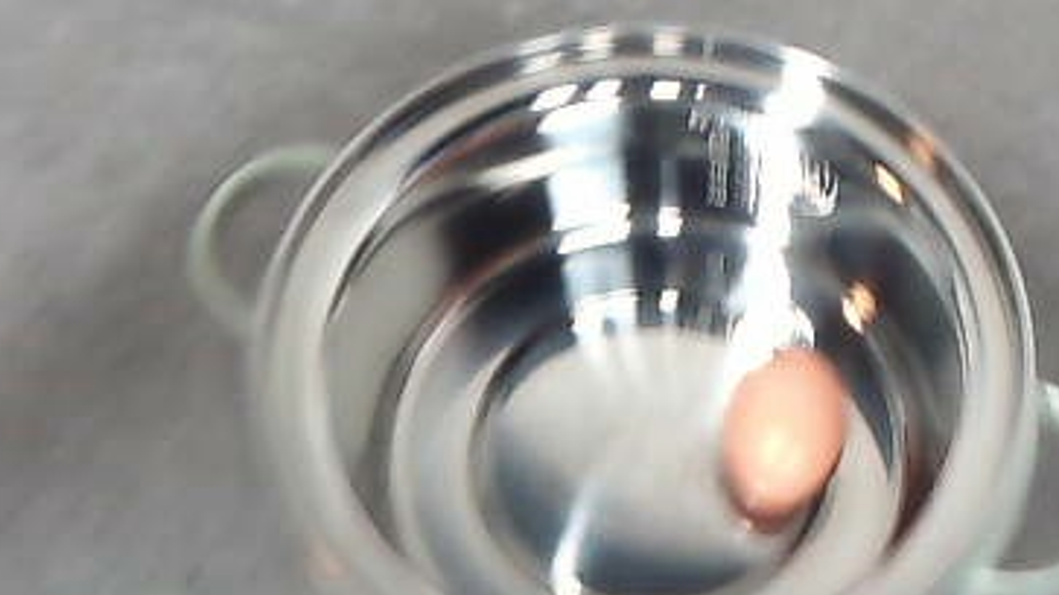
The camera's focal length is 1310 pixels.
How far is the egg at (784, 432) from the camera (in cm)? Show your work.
Actual span ≈ 6.2 cm
Edge pixels: (784, 354), (784, 523)
Span in the image = 523 - 354 = 169 px
Distance = focal length × actual span / span in the image = 1310 × 6.2 / 169 = 48.1 cm
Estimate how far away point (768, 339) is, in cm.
48.6
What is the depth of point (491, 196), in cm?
44.6
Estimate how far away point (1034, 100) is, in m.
0.590
